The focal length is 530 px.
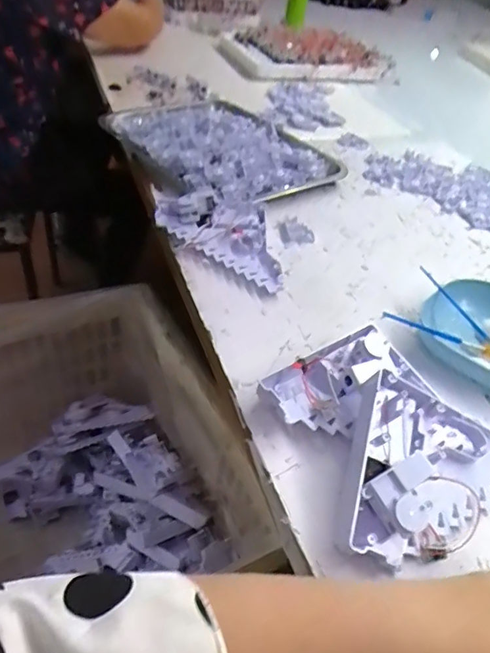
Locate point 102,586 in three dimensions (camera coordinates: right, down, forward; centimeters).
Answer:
(-6.9, 12.6, 25.8)

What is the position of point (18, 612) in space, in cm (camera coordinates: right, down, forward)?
(-10.1, 12.7, 23.6)

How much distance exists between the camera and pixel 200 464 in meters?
0.950

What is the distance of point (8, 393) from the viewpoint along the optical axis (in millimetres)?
1015

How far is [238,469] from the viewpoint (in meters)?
0.814

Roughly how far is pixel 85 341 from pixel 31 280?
1.182ft

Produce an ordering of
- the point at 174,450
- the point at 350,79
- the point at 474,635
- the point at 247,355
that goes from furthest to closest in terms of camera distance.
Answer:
the point at 350,79, the point at 174,450, the point at 247,355, the point at 474,635

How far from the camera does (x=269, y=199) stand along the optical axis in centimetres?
70.4

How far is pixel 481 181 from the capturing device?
84.3 centimetres

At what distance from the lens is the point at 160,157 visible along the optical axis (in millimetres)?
757

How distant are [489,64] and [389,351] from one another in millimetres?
1411

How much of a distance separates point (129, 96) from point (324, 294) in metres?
0.661

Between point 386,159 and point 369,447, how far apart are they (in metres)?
0.630

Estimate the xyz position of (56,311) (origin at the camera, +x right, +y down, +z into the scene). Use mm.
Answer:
(-366, -29, 1027)

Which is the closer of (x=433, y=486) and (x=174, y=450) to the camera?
(x=433, y=486)

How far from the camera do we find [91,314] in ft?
3.462

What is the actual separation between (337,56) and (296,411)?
3.602 ft

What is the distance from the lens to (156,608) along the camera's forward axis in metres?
0.241

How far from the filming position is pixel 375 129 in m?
0.994

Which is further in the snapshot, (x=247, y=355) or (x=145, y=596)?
(x=247, y=355)

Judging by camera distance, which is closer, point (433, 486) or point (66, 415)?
point (433, 486)

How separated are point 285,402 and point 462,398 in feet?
0.580

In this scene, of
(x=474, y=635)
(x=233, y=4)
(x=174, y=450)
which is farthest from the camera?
(x=233, y=4)
